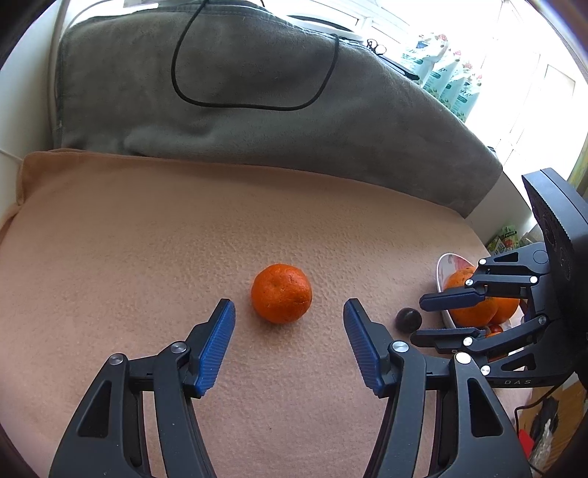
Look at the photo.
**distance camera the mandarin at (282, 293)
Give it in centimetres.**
14 cm

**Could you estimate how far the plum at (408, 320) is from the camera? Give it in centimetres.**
17 cm

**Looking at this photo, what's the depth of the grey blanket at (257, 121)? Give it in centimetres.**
21 cm

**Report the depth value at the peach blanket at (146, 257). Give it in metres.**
0.15 m

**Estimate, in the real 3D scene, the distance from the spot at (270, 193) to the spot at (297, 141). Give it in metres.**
0.07 m

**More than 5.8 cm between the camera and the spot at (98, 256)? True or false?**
true

